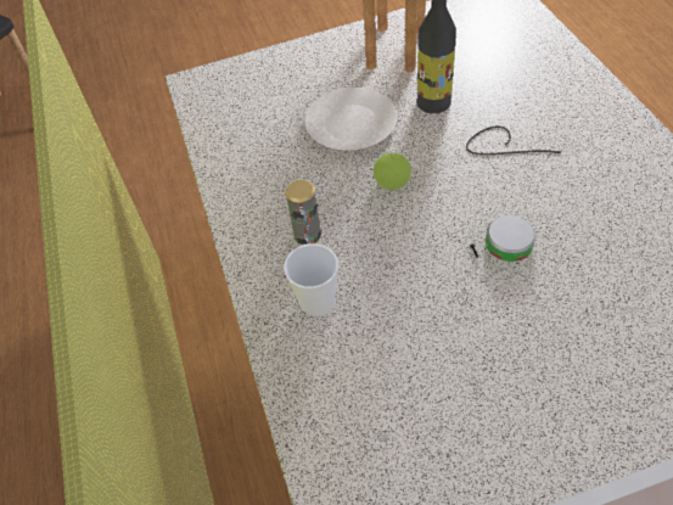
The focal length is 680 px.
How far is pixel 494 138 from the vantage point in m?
1.417

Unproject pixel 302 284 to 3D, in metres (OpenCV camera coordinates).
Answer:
(-0.061, 0.056, 1.201)

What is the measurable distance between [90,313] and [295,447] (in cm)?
37.2

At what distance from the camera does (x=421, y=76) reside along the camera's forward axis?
141.1cm

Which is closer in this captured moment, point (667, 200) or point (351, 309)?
point (351, 309)

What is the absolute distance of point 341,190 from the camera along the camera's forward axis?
1361mm

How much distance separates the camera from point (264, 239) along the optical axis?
1.301 meters

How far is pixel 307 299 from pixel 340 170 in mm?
362

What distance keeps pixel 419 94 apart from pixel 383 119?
93 mm

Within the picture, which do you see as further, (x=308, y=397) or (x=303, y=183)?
(x=303, y=183)

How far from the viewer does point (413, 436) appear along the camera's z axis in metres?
1.051

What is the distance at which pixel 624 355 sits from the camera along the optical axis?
1108mm

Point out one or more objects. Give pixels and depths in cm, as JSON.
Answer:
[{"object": "can", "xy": [303, 212], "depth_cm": 120.0}, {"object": "plate", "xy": [351, 118], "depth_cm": 147.9}]

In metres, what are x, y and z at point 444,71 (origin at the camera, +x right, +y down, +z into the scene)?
(0.220, -0.370, 1.386)

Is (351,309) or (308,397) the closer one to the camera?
(308,397)

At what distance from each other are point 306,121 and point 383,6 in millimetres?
379

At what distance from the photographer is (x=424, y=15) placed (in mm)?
1610

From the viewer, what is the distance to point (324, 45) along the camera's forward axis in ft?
5.409
